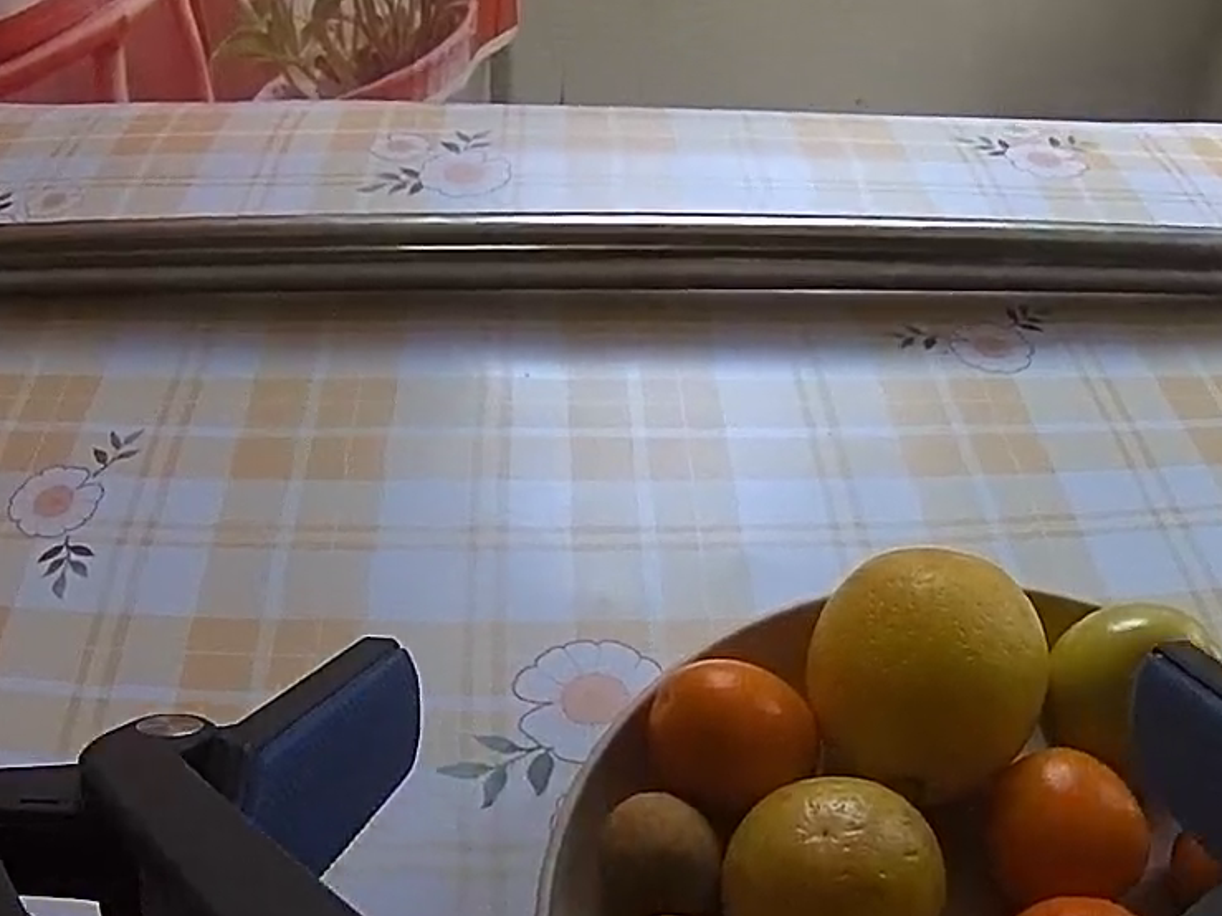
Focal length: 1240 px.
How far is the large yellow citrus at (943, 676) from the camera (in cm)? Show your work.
Physical size ≈ 5.4 cm
Edge pixels: (818, 621), (1038, 718)
Size in the image = √((1038 − 818)² + (718 − 621)²) = 240 px
Distance = focal length × physical size ÷ size in the image = 1240 × 5.4 ÷ 240 = 27.9 cm
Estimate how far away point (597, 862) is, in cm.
24.2
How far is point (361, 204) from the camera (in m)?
0.474
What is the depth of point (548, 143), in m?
0.536
